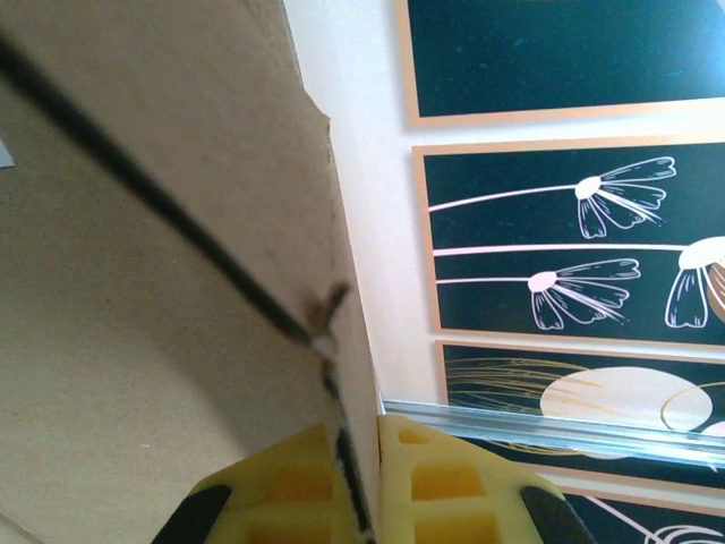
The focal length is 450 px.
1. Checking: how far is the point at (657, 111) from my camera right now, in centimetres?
39 cm
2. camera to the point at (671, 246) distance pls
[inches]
19 in
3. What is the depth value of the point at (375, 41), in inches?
15 in
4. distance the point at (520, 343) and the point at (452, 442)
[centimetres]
64 cm
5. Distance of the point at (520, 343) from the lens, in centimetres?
67 cm
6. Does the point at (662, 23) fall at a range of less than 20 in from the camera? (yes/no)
Yes
